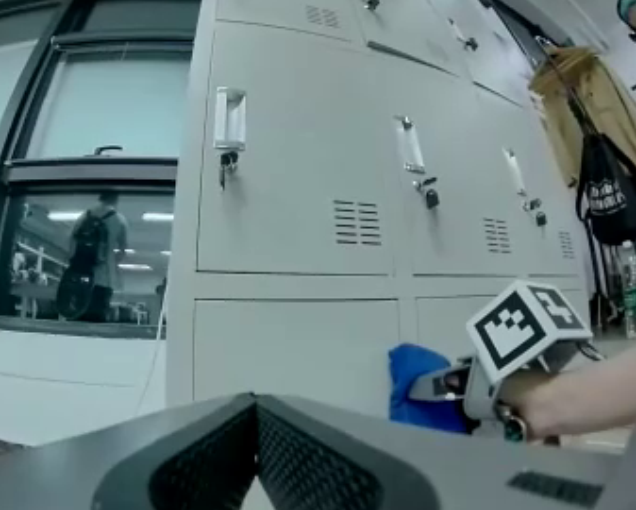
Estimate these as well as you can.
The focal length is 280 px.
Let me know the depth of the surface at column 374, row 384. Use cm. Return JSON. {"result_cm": 35.3}
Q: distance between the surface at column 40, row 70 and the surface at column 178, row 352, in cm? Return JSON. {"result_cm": 170.7}
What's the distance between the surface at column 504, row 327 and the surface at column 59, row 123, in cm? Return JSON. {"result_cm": 166.5}
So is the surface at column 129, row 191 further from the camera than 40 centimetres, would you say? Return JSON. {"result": true}
